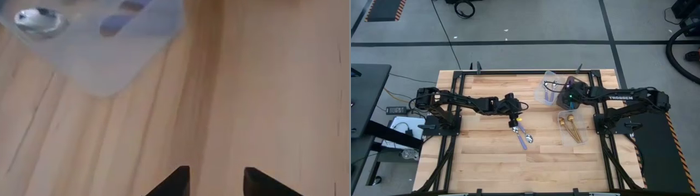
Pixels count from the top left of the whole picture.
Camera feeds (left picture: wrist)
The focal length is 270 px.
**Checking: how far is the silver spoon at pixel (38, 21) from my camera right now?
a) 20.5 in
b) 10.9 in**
b)

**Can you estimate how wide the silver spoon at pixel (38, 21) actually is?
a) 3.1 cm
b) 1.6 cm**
a)

